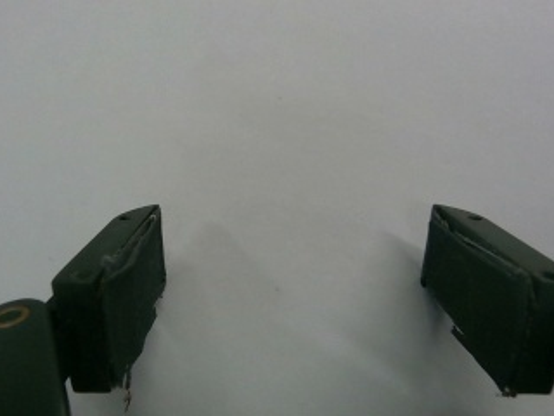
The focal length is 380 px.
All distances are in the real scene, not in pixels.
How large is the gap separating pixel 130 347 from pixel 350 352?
56mm

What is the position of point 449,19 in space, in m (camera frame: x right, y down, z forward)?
(0.074, -0.081, 0.164)

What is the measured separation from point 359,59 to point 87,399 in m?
0.143

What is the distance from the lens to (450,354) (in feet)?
0.325

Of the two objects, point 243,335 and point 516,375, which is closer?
point 516,375

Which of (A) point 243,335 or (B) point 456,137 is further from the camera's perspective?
(B) point 456,137

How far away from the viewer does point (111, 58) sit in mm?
148

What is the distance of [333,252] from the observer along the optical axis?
0.364 feet

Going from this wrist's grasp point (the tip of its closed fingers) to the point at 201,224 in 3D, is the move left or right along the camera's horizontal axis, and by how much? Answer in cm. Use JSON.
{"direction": "left", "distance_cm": 2.7}

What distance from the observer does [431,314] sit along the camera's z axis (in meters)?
0.104

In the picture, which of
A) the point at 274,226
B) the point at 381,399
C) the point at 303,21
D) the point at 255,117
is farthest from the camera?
the point at 303,21

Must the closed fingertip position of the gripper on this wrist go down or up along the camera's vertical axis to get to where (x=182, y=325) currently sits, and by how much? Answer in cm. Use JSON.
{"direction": "down", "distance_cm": 2.5}

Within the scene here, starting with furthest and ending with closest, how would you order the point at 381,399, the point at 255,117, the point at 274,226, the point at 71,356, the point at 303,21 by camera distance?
the point at 303,21, the point at 255,117, the point at 274,226, the point at 381,399, the point at 71,356

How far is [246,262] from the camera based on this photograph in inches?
4.28

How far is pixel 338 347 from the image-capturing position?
0.323 ft

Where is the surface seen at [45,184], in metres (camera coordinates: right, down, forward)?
(-0.075, -0.008, 0.119)

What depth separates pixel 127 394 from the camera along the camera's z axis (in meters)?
0.090

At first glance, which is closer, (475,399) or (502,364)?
(502,364)

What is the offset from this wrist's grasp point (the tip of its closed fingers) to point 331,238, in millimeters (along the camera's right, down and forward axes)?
(12, 3, 0)

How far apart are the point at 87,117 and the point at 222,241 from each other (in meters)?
0.071

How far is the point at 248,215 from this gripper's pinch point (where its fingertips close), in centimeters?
1.4

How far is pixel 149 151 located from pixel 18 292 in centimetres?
5.7

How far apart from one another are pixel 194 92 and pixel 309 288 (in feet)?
0.275

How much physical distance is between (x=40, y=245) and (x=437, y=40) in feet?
0.541

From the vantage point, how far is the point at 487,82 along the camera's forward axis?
0.147 m

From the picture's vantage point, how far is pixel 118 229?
77 millimetres

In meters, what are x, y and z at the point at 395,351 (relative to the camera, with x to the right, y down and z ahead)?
(0.031, 0.037, 0.099)
